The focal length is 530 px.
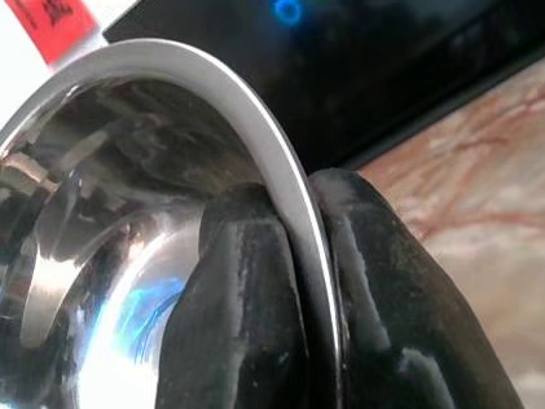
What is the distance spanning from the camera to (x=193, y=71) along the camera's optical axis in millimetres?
98

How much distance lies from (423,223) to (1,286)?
0.44 meters

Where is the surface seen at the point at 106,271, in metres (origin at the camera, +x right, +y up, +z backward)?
(-0.052, -0.021, -0.159)

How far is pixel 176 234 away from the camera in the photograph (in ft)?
0.49

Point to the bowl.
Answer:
(52, 311)

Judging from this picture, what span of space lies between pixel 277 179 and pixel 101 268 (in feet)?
0.33

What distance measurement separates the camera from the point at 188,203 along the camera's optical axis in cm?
14.8

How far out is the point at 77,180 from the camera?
149 mm

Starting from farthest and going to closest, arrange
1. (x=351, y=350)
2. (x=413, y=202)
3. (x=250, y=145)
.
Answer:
(x=413, y=202), (x=250, y=145), (x=351, y=350)

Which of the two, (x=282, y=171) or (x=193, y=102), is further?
(x=193, y=102)

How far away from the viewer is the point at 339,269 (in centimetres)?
6.7

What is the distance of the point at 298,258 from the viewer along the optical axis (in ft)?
0.23

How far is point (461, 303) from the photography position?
6.5cm

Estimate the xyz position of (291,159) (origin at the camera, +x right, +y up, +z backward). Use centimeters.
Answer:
(0.3, 0.7, -7.8)

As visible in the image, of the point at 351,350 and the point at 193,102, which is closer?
the point at 351,350

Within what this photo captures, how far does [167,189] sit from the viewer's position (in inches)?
5.83

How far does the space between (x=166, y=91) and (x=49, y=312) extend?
0.294 ft
